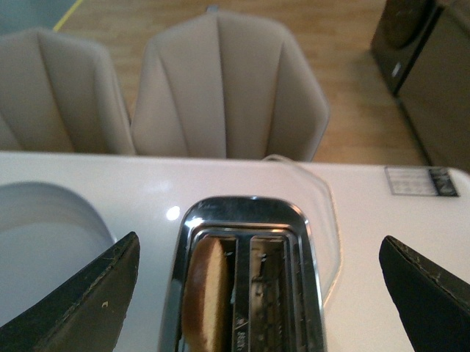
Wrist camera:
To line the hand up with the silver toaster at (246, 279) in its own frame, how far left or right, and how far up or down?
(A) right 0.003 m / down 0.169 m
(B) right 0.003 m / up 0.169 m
A
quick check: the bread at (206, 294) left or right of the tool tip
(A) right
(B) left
B
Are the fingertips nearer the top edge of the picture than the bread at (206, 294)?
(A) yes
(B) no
A
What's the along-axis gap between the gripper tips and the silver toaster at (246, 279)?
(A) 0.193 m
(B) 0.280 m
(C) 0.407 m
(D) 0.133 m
D
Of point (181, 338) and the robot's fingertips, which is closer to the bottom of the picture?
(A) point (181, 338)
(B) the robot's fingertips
A
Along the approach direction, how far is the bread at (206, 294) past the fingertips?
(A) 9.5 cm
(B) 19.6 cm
A
